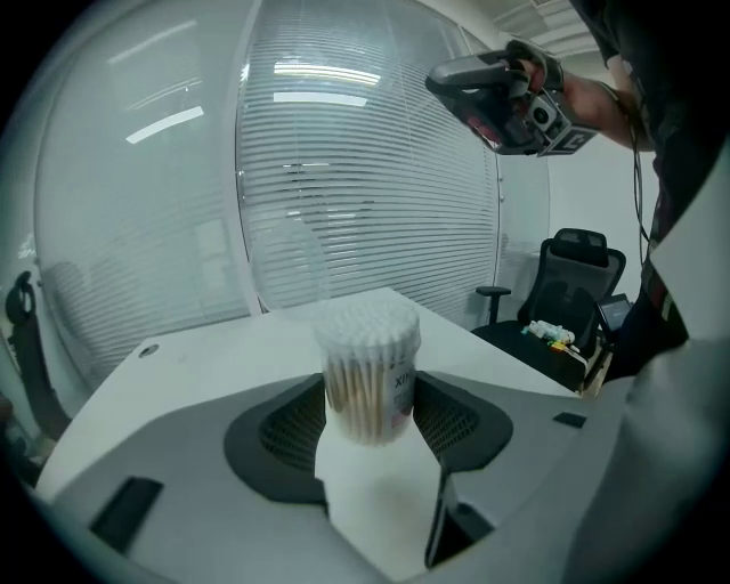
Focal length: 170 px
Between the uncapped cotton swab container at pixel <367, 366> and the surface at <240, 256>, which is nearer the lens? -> uncapped cotton swab container at pixel <367, 366>
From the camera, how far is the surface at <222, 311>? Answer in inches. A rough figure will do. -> 16
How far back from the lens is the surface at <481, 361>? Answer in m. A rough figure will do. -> 0.21
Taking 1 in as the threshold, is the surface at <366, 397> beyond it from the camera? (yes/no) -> yes
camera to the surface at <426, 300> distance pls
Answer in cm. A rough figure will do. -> 65
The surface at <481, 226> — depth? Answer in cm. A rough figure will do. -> 67
